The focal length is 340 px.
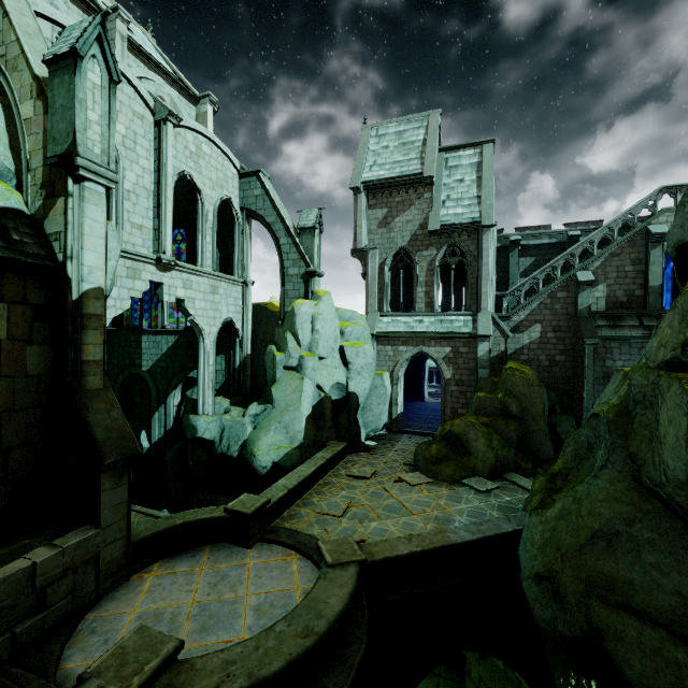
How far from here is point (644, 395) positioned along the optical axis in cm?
633

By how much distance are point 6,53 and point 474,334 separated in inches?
818

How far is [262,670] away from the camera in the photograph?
200 inches

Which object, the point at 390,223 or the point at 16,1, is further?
the point at 390,223

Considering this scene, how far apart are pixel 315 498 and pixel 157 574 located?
5.39m

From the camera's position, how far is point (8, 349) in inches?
281

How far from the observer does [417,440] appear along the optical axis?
20141mm

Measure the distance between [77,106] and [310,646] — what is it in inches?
455

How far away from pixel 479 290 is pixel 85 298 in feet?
62.4

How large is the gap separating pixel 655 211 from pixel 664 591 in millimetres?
20282

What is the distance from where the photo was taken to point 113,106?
8297 millimetres

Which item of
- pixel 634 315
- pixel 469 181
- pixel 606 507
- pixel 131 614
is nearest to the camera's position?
pixel 606 507

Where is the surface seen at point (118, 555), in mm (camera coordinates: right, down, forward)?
(-5186, 4865, 7922)

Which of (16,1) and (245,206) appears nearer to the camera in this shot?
(16,1)

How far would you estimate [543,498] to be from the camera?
27.5 ft

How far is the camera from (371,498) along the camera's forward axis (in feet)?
41.0

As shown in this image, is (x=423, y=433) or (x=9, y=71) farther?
(x=423, y=433)

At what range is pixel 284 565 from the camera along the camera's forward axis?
8.77 m

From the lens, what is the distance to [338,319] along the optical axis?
62.2 ft

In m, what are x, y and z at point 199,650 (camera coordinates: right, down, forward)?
(-2.67, 5.67, 6.35)

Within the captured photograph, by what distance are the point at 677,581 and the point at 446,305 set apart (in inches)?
1078

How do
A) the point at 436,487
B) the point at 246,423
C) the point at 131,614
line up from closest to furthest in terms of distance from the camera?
the point at 131,614 → the point at 436,487 → the point at 246,423

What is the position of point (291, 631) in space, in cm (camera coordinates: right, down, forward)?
(-88, 483, 577)
